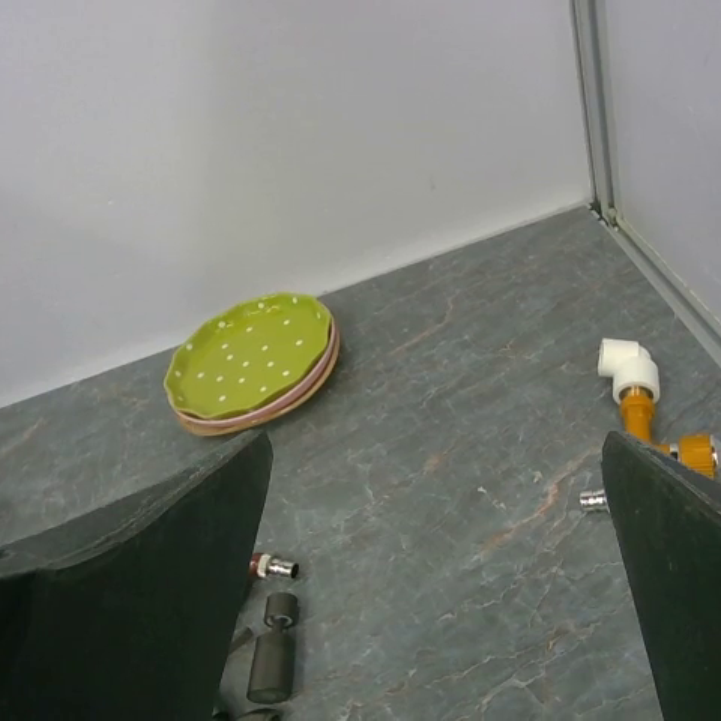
Would nudging the orange tap located at (643, 406) leftward in the camera's view give it more room from the grey tap located at (272, 649)?
(A) yes (B) no
B
Does moving the orange tap located at (643, 406) a short way to the right in the image take it farther from the grey tap located at (272, 649)?
(A) yes (B) no
A
